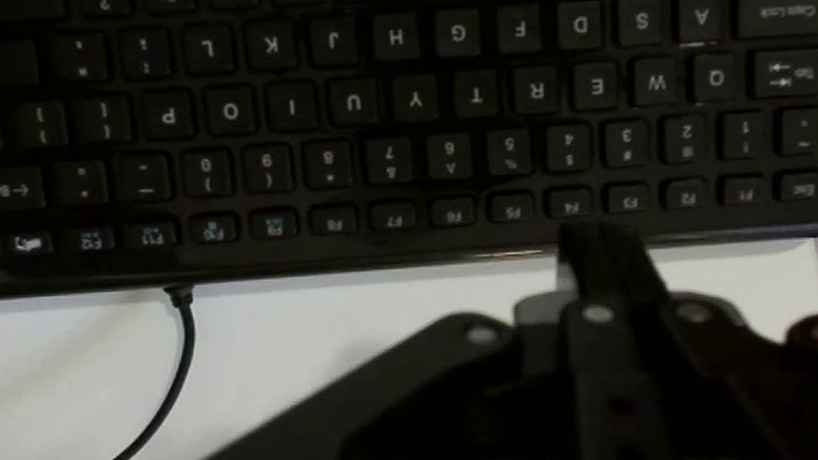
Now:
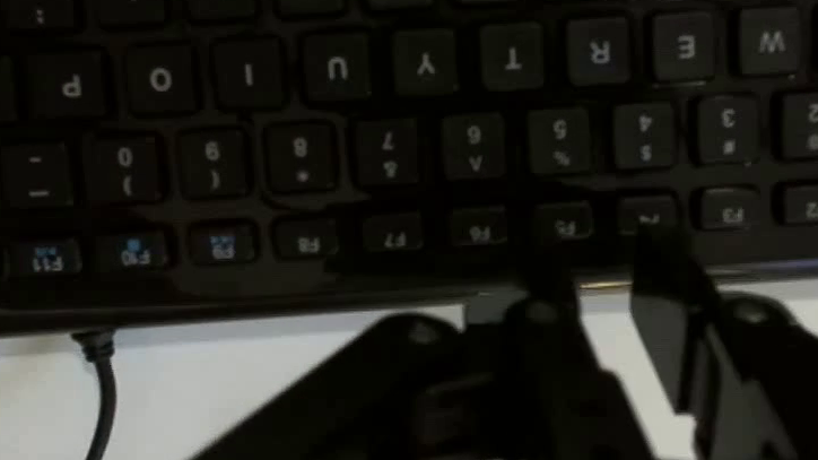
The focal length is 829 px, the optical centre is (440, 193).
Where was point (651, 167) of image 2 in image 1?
[573, 170]
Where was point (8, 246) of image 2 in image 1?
[124, 227]
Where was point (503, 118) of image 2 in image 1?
[469, 136]
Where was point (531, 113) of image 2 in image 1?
[489, 133]
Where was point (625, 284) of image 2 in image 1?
[550, 252]
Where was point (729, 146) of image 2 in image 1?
[627, 154]
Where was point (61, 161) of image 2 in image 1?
[161, 168]
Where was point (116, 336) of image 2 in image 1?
[195, 289]
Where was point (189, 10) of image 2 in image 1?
[250, 63]
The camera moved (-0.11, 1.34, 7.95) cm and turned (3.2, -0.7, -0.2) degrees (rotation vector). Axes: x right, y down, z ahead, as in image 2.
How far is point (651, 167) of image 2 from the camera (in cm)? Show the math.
Match in image 1: (573, 170)
Lens distortion: small
With the camera's turn undone = (573, 170) rotated by (-3.2, 0.7, 0.2) degrees = (583, 217)
Shift in x = 583 - 651 = -68 px
Pixels from centre = 583 - 440 = 143 px
Depth = (focal length * move right - pixels from centre * move ahead) / shift = (829 * (-0.11) - 143 * 7.95) / (-68) = (-91.19 - 1136.85) / (-68) = -1228.04 / (-68) = 18.1 cm
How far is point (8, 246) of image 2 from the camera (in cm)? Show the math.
Match in image 1: (124, 227)
Lens distortion: small
With the camera's turn undone = (124, 227) rotated by (-3.2, 0.7, 0.2) degrees = (134, 272)
Shift in x = 134 - 8 = 126 px
Pixels from centre = 134 - 440 = -306 px
Depth = (focal length * move right - pixels from centre * move ahead) / shift = (829 * (-0.11) - (-306) * 7.95) / 126 = (-91.19 - (-2432.7)) / 126 = 2341.51 / 126 = 18.6 cm
